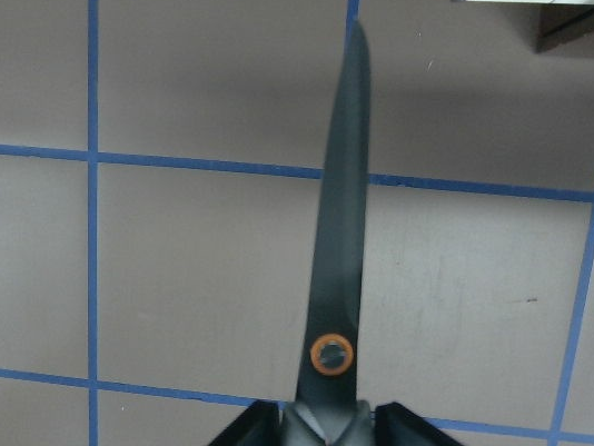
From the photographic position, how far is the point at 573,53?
0.457 metres

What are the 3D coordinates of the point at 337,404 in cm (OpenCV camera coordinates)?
(1.1, 4.7, 13.3)

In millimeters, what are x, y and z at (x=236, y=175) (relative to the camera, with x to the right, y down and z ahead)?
(-58, -46, 494)

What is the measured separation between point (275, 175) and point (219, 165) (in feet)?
0.178

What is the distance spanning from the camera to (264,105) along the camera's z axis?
482mm

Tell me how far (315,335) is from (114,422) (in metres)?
0.490

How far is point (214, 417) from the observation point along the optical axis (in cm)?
54.0

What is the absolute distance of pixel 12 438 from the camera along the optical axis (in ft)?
1.841

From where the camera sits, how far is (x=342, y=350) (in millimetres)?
139

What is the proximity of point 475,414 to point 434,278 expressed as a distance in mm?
149

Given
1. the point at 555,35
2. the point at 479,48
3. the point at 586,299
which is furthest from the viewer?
the point at 586,299

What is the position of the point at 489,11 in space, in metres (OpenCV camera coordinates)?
(0.169, -0.185, 0.456)

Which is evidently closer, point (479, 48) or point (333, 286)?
point (333, 286)

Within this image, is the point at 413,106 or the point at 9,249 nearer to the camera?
the point at 413,106

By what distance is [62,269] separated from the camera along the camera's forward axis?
0.523 metres

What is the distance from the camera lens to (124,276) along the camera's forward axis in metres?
0.519

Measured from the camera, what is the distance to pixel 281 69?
1.559 feet

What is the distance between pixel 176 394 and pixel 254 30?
0.373 meters

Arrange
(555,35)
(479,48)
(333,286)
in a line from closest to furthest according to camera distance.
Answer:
(333,286) < (555,35) < (479,48)

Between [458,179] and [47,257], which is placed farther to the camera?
[47,257]

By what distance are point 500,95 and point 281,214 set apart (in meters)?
0.225

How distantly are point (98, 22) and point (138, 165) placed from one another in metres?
0.136

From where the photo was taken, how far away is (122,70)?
1.589 feet
